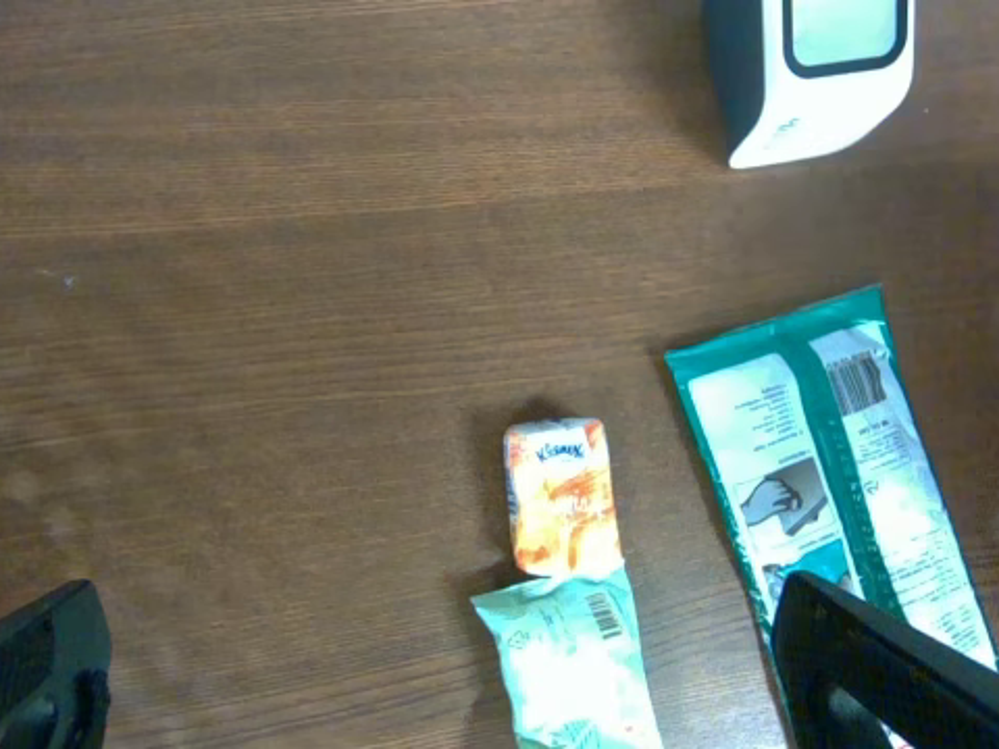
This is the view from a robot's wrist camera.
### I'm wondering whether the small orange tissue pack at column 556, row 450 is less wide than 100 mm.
yes

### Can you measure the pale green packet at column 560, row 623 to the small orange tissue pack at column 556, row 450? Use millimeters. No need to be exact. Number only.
86

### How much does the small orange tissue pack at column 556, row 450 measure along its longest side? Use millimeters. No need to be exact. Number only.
80

